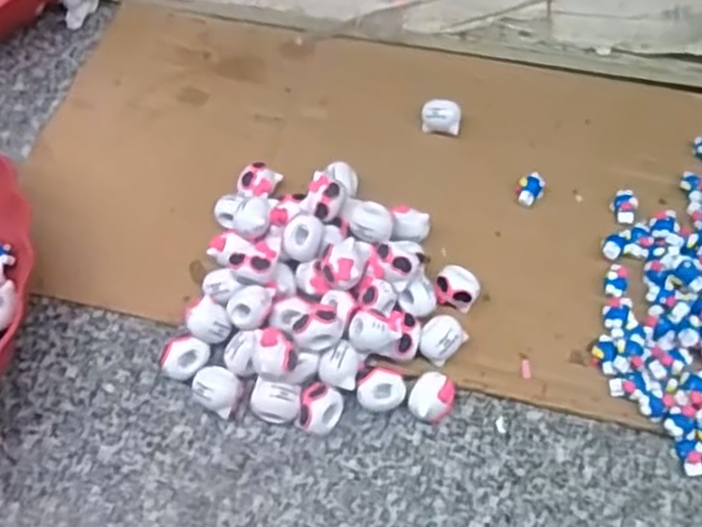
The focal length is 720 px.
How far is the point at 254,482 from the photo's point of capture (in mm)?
384

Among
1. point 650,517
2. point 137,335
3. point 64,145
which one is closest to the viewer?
point 650,517

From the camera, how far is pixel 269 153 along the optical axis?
480 mm

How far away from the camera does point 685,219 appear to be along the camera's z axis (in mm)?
446

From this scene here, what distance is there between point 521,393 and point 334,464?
108mm

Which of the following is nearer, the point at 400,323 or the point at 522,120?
the point at 400,323

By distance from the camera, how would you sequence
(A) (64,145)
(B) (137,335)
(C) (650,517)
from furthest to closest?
(A) (64,145) > (B) (137,335) > (C) (650,517)

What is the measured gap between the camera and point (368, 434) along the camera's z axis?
395mm

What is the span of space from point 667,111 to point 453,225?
0.185 meters

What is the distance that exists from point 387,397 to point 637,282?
165mm

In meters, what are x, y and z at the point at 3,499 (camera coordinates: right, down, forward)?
(-0.173, 0.117, 0.384)

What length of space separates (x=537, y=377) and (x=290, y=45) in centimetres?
29.3

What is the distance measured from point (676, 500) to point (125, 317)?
0.318m

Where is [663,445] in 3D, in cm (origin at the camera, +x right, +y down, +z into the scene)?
(17.0, 9.9, 38.9)

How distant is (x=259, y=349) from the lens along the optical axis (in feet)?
1.247

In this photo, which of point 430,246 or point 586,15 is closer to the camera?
point 430,246

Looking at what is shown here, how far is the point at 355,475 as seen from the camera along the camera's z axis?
38.5 cm

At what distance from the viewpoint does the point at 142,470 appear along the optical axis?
1.274 feet

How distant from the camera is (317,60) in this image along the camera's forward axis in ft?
1.689

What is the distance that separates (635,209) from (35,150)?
38.7 cm

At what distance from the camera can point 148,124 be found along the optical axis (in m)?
0.489

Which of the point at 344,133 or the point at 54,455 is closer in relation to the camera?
the point at 54,455

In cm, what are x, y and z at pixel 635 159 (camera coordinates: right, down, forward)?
(19.2, -7.0, 47.3)
